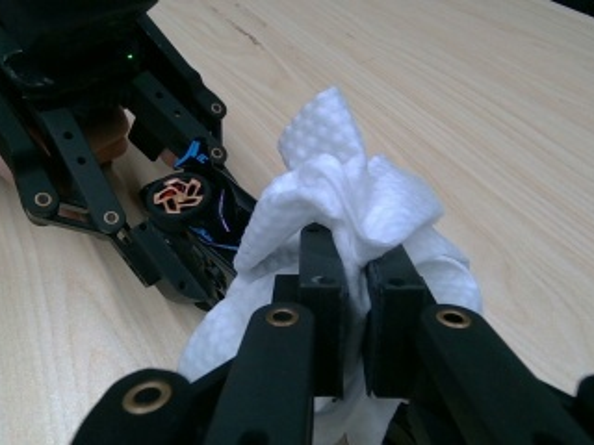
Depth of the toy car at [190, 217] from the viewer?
6.1 inches
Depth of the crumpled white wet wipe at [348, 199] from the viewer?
3.7 inches
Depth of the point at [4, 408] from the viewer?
5.9 inches
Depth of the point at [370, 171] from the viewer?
4.1 inches
